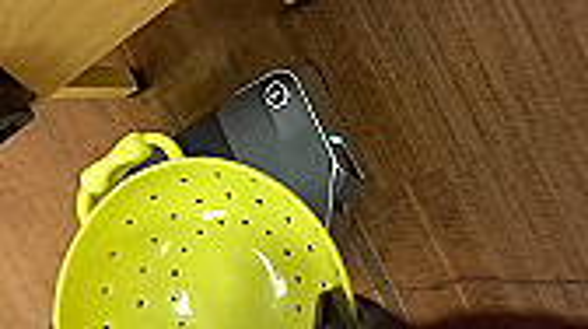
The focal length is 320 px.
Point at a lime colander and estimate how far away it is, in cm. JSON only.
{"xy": [204, 253], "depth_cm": 16.4}
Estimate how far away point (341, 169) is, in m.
0.675
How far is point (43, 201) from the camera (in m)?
1.555
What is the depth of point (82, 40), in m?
0.364
